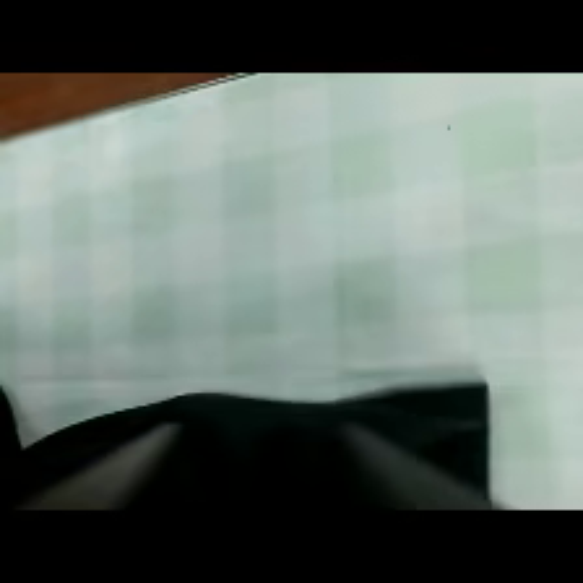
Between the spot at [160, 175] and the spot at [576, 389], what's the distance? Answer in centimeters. Roughly 30.5 cm.
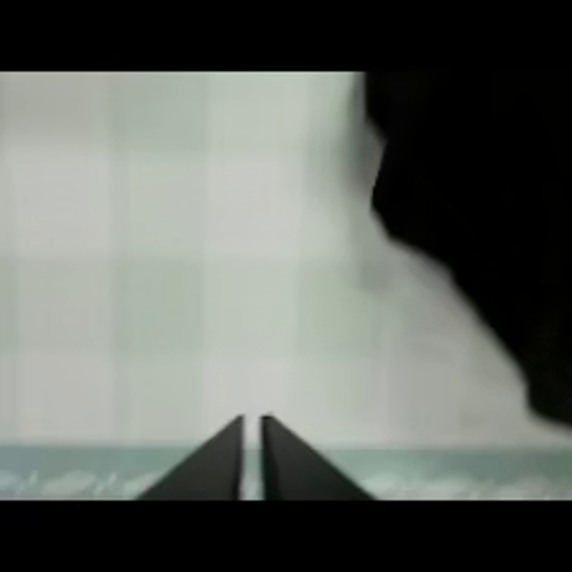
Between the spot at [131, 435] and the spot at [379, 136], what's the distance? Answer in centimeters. Roughly 17.5 cm.
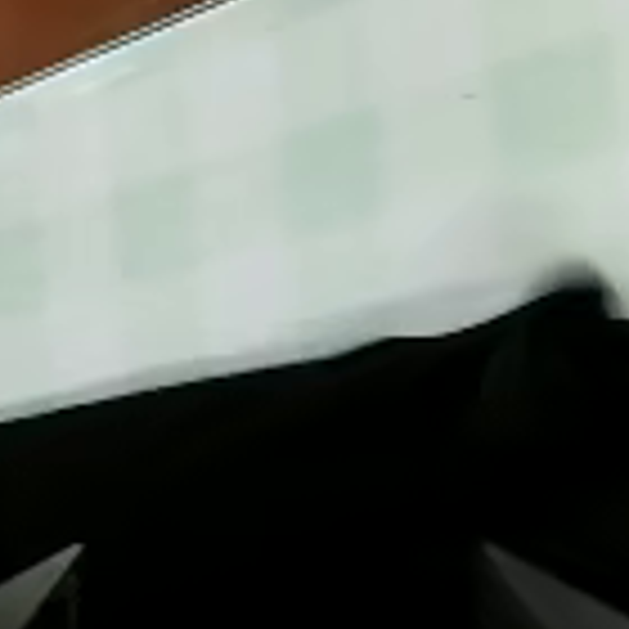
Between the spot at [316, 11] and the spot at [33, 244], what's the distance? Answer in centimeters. Roughly 15.3 cm.
